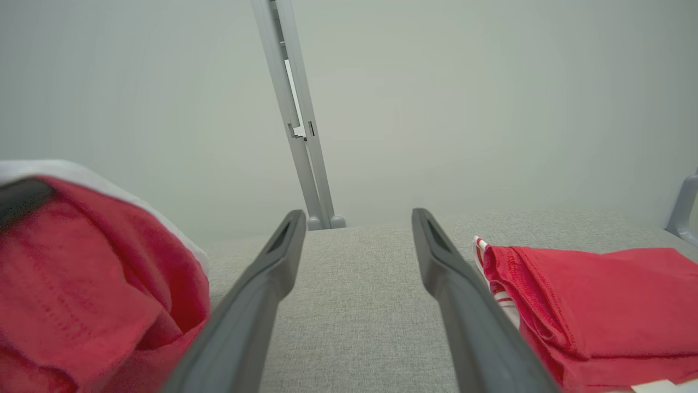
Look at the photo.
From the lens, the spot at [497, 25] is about 21.6 in away.
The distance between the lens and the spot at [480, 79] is 23.4 in.
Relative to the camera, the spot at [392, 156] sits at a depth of 26.8 in.
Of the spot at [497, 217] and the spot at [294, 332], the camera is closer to the spot at [294, 332].
